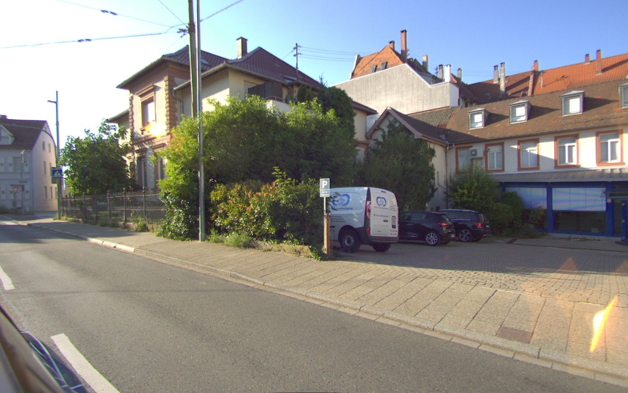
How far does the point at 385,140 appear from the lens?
2421 centimetres

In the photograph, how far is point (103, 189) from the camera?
1941 centimetres

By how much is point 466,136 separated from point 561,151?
20.1ft

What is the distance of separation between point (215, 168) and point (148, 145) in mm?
12234

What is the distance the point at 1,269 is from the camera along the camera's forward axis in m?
7.28

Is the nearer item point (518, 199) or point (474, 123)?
point (518, 199)

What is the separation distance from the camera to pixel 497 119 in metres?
25.9

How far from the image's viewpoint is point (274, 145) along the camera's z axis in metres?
11.4

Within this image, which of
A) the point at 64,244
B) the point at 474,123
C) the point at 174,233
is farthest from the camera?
the point at 474,123

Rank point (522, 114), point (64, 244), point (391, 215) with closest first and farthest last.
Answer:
point (391, 215), point (64, 244), point (522, 114)

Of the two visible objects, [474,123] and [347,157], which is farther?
[474,123]

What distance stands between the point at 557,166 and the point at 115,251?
25.8m

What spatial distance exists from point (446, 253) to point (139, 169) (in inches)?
762

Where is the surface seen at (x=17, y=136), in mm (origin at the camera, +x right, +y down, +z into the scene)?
(-40824, -8079, 45729)

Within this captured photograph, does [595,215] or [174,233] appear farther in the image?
[595,215]

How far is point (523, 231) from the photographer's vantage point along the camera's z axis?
771 inches

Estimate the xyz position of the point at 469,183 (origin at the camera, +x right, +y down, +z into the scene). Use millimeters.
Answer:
(10164, -744, 20699)

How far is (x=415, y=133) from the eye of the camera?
72.9 feet

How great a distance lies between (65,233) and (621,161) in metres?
30.9

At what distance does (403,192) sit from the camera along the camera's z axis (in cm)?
1900

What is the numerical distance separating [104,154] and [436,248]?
61.9 feet

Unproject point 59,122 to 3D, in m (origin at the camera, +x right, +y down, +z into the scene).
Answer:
(-19.22, -5.40, 25.10)

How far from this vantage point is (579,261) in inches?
365
